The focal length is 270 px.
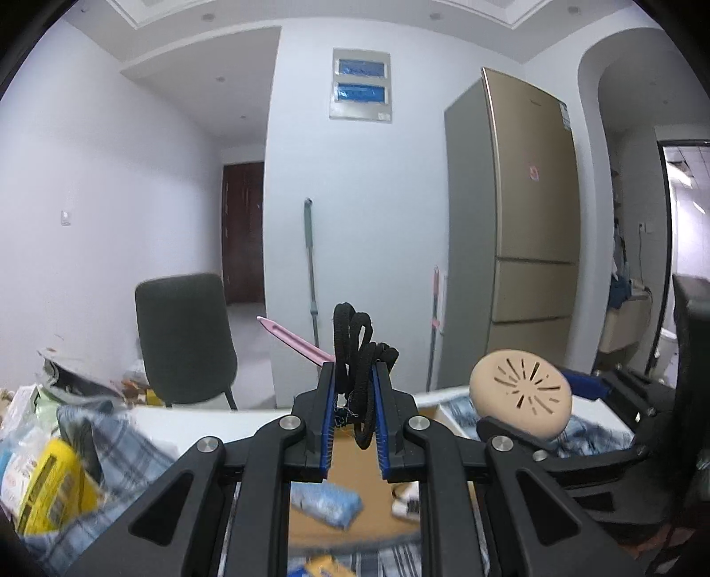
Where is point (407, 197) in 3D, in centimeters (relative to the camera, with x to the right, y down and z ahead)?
(27.1, -52.1, 131.3)

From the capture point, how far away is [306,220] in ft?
4.18

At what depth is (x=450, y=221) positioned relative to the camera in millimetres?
1332

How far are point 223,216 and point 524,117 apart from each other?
12.980ft

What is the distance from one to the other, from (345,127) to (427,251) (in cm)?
78.9

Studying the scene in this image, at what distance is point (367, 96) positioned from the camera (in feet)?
3.80

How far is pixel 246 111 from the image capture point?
7.615ft

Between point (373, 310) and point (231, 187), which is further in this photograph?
point (231, 187)

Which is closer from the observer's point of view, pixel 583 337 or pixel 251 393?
pixel 583 337

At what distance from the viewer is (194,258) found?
2.86m

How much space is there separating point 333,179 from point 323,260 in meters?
0.41

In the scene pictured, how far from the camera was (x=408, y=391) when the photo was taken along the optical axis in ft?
5.11

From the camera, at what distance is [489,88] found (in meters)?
0.74

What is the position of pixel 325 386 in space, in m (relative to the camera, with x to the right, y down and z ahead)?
(-0.011, 0.031, 0.095)

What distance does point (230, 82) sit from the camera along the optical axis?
165.1cm

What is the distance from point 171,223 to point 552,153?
3092mm

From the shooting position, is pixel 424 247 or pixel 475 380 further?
pixel 424 247

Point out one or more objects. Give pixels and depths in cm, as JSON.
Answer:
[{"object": "light blue cloth", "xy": [326, 504], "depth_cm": 21.6}]
